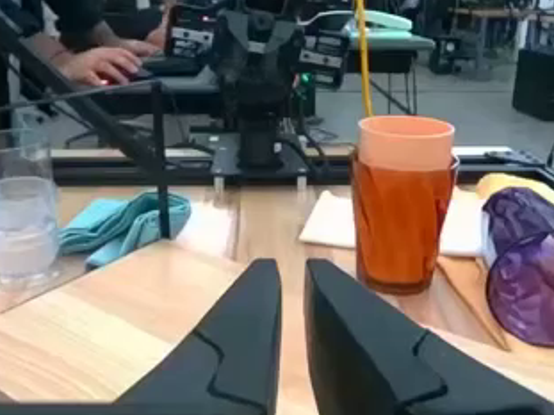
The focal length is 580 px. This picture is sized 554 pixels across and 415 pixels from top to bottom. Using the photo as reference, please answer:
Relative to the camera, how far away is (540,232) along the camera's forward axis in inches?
16.37

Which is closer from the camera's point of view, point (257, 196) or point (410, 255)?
point (410, 255)

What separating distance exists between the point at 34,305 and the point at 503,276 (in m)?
0.329

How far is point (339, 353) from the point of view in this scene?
8.7cm

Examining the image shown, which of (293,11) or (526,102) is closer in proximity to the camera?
(293,11)

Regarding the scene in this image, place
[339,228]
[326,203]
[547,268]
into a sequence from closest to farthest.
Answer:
[547,268] < [339,228] < [326,203]

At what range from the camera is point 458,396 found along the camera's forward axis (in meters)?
0.062

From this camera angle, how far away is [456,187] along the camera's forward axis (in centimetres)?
76.3

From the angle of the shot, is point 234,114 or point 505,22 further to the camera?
point 505,22

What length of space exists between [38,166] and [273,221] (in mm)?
268

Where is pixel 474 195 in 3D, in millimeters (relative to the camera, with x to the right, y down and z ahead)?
(232, -15, 698)

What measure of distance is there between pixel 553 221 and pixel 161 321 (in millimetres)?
291

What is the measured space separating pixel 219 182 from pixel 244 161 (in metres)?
0.045

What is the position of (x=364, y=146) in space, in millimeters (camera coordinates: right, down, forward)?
(69, -49, 470)

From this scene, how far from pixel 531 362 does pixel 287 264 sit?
238 mm

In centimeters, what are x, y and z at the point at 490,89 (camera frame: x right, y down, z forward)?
(195.6, -108.7, 540.1)

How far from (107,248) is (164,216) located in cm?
7.7

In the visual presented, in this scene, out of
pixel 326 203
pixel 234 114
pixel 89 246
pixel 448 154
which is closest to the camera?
pixel 448 154

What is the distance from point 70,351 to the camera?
1.126ft

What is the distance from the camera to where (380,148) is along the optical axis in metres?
0.459

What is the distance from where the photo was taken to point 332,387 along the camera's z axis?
0.302 ft

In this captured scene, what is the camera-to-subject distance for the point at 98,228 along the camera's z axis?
55.8cm

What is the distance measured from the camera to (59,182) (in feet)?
2.489
